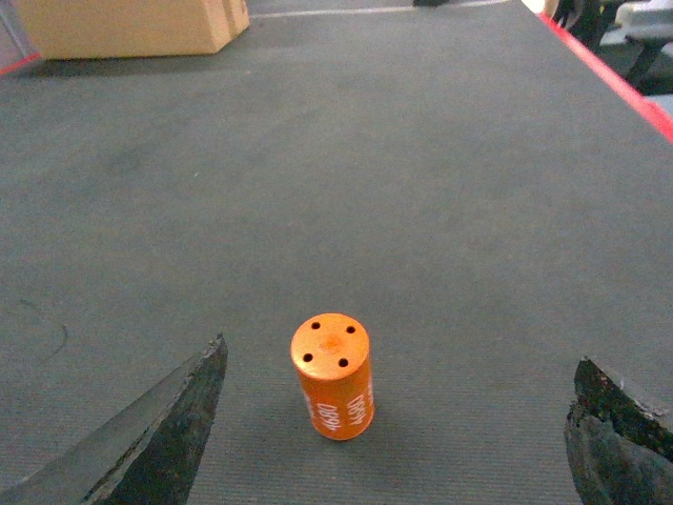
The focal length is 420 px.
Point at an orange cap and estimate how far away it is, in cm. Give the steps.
Position in the image: (330, 344)
Edges: (300, 379), (370, 374)
Size in the image = √((370 - 300)² + (379 - 374)²) = 70 px
True size ≈ 4.1 cm
Distance from the camera = focal length × true size / size in the image = 420 × 4.1 / 70 = 24.6 cm
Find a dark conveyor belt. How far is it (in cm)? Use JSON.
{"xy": [424, 174], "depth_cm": 52.1}
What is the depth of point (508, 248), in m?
0.406
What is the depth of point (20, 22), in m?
1.079
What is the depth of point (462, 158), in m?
0.545
